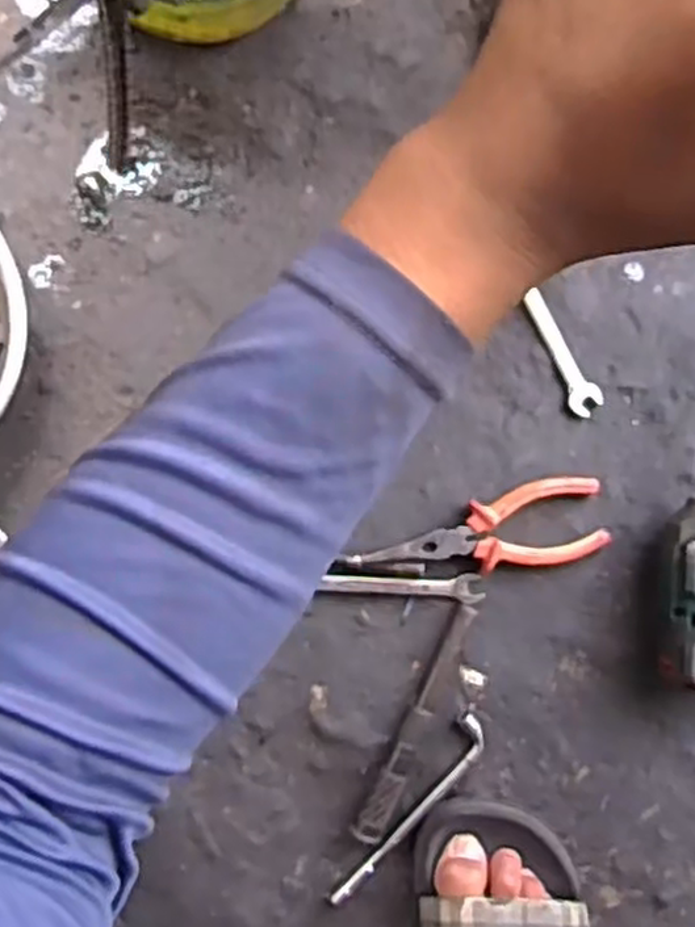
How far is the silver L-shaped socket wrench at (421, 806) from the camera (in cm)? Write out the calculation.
Opposite edges: (475, 713), (333, 907)
Physical span parallel to the image plane ≈ 16.1 cm
Span in the image = sqrt((475 - 333)^2 + (907 - 713)^2) = 240 px
Focal length ≈ 900 px
Distance from the camera = focal length * physical span / span in the image = 900 * 16.1 / 240 = 60.4 cm
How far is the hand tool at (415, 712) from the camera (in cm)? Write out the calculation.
Opposite edges: (474, 604), (361, 843)
Physical span parallel to the image plane ≈ 17.5 cm
Span in the image = sqrt((474 - 361)^2 + (843 - 604)^2) = 264 px
Distance from the camera = focal length * physical span / span in the image = 900 * 17.5 / 264 = 59.7 cm
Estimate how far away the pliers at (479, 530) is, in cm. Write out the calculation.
Opposite edges: (349, 564), (599, 482)
Physical span parallel to the image plane ≈ 17.3 cm
Span in the image = sqrt((599 - 349)^2 + (564 - 482)^2) = 263 px
Distance from the camera = focal length * physical span / span in the image = 900 * 17.3 / 263 = 59.2 cm
